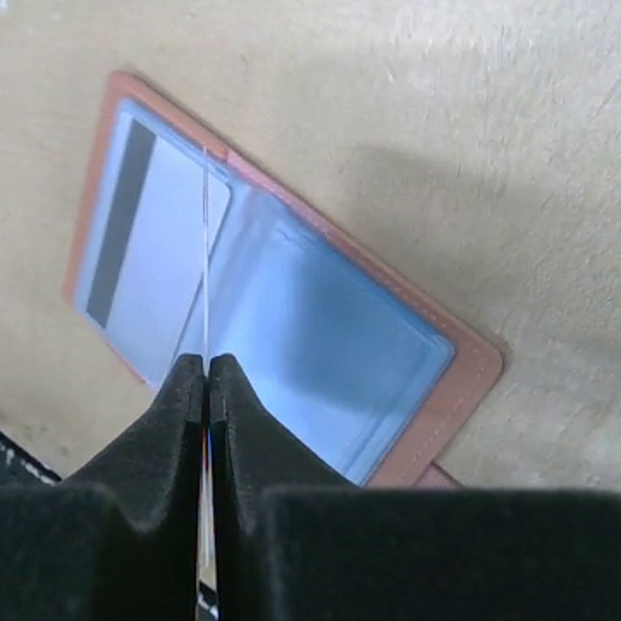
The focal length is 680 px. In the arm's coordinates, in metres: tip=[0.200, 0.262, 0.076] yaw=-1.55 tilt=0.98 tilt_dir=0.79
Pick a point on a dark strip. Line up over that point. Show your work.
Dark strip: at (141, 140)
Spot straight below the gripper: (354, 317)
Error right in the picture ≈ -0.083 m
Error up in the picture ≈ 0.047 m
Picture right, in the arm's axes = (cos(yaw), sin(yaw)) = (cos(-1.55), sin(-1.55)) = (0.021, -1.000)
Picture up, in the arm's axes = (-sin(yaw), cos(yaw)) = (1.000, 0.021)
Move = error right × picture right + error up × picture up = -0.083 × (0.021, -1.000) + 0.047 × (1.000, 0.021) = (0.045, 0.084) m
Goal = tip + move = (0.200, 0.262) + (0.045, 0.084) = (0.245, 0.346) m
Distance to move = √(0.045² + 0.084²) = 0.095 m
Lined up before moving (within 0.02 m)? 0.095 ≥ 0.02, so no
